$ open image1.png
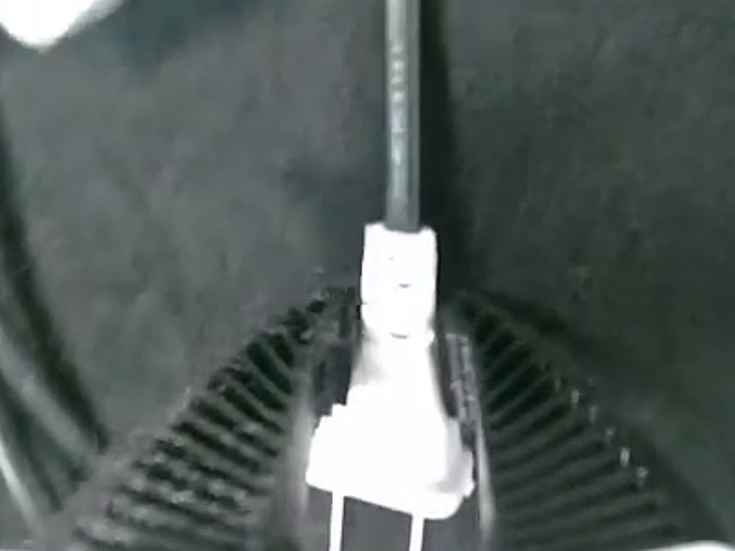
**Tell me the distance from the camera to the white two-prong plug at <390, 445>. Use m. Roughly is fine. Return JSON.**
{"result_m": 0.13}

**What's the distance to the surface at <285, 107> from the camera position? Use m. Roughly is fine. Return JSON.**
{"result_m": 0.12}

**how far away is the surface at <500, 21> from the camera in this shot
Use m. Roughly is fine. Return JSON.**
{"result_m": 0.11}

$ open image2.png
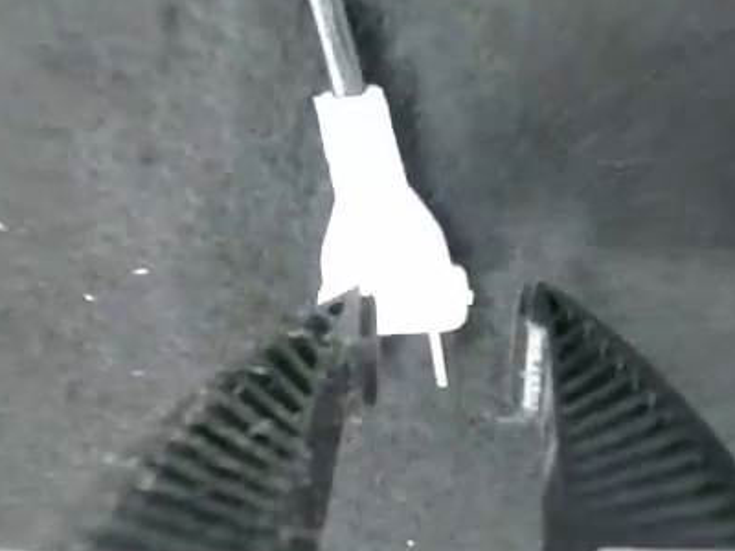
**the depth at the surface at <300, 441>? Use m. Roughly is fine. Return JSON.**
{"result_m": 0.10}

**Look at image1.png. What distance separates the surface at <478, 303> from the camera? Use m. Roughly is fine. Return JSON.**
{"result_m": 0.12}

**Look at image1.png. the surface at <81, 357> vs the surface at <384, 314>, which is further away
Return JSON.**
{"result": "surface at <81, 357>"}

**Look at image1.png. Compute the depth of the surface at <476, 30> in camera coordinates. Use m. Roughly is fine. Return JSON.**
{"result_m": 0.11}

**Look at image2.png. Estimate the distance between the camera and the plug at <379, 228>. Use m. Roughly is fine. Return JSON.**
{"result_m": 0.13}

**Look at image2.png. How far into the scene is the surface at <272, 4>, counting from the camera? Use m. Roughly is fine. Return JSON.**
{"result_m": 0.11}

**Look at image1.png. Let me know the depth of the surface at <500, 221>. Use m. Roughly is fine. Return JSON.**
{"result_m": 0.12}

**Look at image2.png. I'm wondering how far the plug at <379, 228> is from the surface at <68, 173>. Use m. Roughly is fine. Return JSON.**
{"result_m": 0.05}

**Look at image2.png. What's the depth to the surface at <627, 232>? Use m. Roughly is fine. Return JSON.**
{"result_m": 0.13}

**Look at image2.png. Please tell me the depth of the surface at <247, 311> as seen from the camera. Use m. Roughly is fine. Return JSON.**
{"result_m": 0.15}

